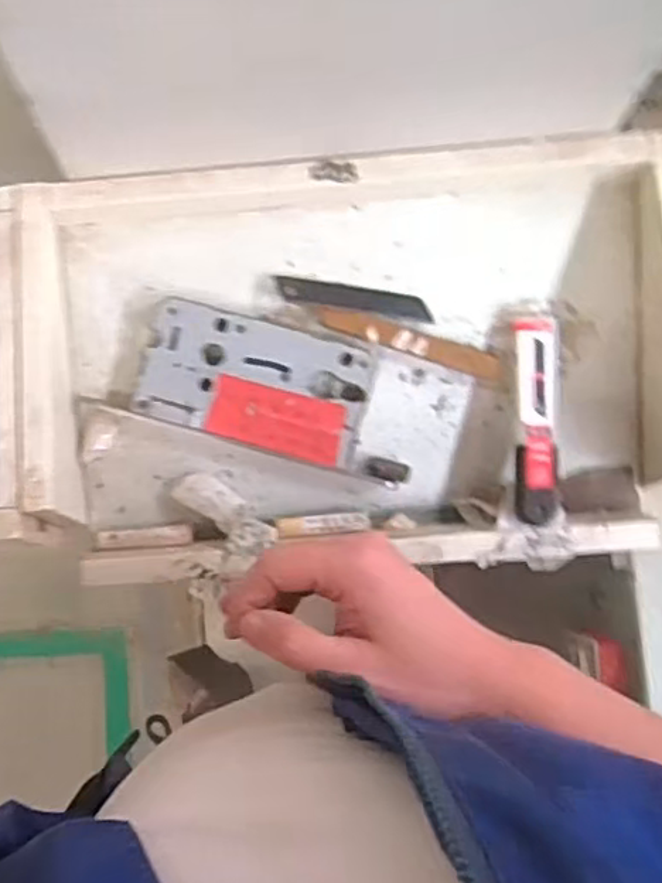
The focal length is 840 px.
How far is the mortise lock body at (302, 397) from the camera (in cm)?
52.4
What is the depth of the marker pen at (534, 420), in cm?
51.8
